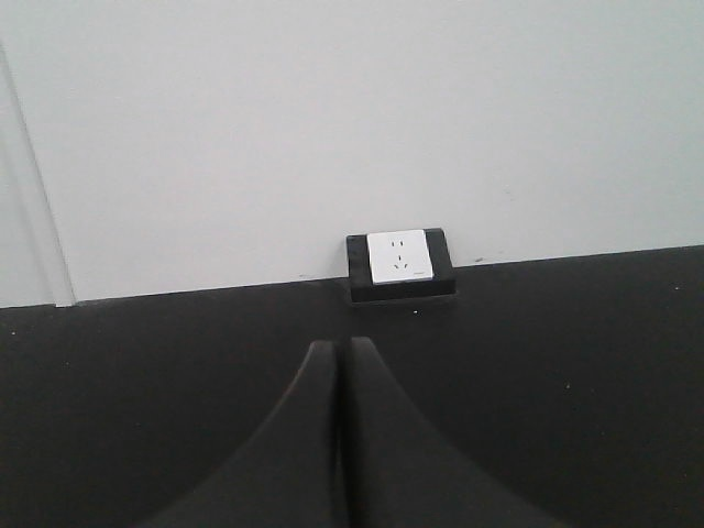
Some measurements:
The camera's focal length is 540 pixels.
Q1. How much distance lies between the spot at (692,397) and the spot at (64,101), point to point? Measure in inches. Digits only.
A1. 31.4

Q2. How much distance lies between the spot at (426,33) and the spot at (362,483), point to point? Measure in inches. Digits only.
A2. 27.9

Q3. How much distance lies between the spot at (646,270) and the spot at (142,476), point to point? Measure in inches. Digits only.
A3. 27.4

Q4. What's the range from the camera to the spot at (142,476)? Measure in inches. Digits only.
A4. 18.8

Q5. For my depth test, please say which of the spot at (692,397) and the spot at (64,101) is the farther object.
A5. spot at (64,101)

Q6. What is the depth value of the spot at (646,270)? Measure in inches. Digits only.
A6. 30.5

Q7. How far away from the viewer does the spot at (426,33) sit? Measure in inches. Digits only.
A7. 28.0

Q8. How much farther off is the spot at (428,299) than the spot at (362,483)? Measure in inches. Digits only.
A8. 26.3

